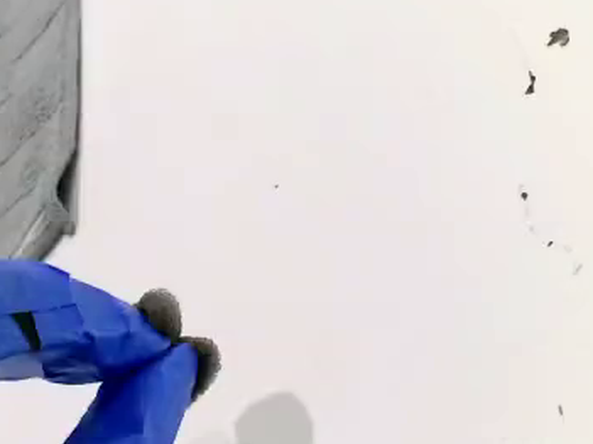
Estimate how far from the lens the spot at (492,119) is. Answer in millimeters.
135 millimeters

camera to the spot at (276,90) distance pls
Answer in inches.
7.0 inches

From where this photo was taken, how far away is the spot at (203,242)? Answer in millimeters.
179 millimeters

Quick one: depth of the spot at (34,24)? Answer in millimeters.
297 millimeters

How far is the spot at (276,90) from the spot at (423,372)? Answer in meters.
0.080 meters

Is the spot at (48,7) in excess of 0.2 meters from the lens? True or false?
True

